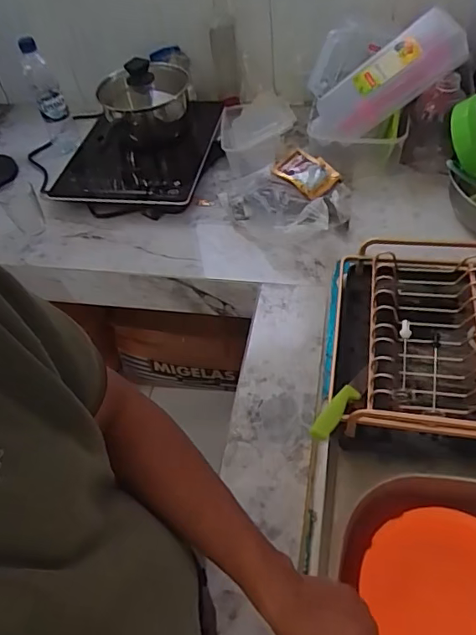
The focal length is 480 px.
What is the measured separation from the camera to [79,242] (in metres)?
0.879

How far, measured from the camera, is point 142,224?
905 millimetres

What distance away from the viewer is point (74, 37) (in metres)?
0.989

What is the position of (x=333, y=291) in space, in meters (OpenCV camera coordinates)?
(0.152, -0.042, 0.767)

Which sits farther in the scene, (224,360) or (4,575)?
(224,360)

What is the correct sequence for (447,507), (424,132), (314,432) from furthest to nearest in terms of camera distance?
(424,132) > (447,507) > (314,432)

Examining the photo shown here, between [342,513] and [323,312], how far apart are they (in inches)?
11.56

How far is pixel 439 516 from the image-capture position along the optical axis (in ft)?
2.058

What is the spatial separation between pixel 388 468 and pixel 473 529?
0.445 ft

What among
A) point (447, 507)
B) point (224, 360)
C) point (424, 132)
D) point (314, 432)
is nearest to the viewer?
point (314, 432)

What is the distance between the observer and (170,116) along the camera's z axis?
0.954 m

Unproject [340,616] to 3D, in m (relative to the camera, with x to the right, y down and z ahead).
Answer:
(0.087, 0.252, 0.408)

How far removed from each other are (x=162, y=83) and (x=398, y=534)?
2.861 feet

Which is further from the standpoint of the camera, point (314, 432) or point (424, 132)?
point (424, 132)

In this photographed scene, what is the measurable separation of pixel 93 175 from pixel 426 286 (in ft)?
2.450

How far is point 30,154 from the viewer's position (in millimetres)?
1029

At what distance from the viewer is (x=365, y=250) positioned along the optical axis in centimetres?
72.9

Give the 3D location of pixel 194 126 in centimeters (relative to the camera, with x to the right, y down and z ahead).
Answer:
(-9.2, -40.4, 102.6)

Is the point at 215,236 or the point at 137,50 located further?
the point at 137,50

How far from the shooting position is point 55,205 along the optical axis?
915mm

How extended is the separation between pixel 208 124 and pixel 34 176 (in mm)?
382

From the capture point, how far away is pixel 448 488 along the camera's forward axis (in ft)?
2.053

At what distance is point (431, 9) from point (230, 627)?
0.952 m
